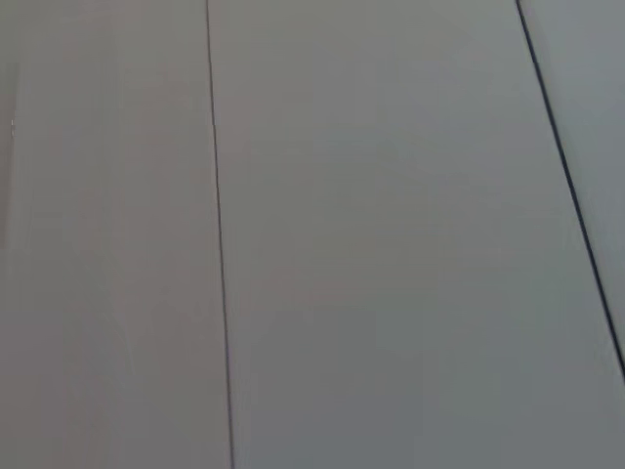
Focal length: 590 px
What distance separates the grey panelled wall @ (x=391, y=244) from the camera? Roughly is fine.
Roughly 57 centimetres.
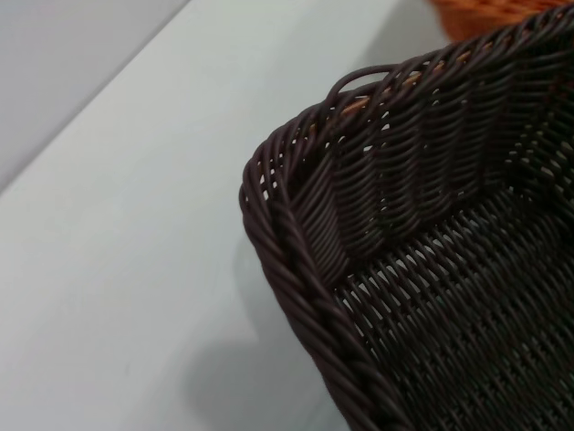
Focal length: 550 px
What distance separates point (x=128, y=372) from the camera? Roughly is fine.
Roughly 38 centimetres.
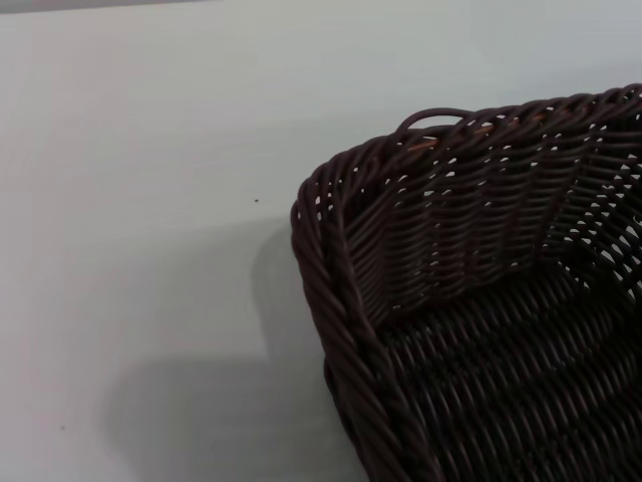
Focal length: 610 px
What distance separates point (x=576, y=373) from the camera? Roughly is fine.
Roughly 31 centimetres.
